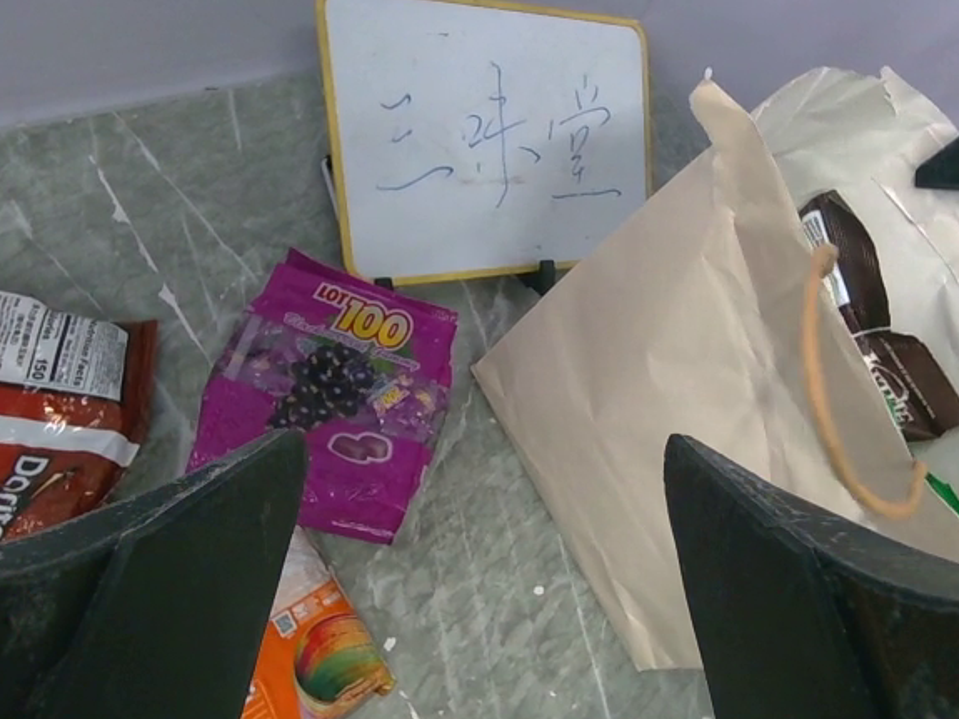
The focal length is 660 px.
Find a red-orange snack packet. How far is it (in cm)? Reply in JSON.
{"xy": [64, 379], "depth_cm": 36.2}
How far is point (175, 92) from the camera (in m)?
0.528
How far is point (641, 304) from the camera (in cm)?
33.5
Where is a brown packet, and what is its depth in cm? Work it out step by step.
Location: (923, 401)
Opposite edges: (811, 201), (940, 434)
Size in pixels = √((940 - 811)² + (434 - 201)²) = 266 px
Real size ≈ 16.1 cm
Depth = focal length · real size / size in pixels = 660 · 16.1 / 266 = 39.9 cm
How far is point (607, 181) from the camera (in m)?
0.597
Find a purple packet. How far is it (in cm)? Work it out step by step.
Location: (334, 357)
Opposite edges: (220, 357), (433, 440)
Size in pixels = √((433 - 220)² + (440 - 357)²) = 229 px
Real size ≈ 14.2 cm
Depth = focal length · real size / size in pixels = 660 · 14.2 / 229 = 40.9 cm
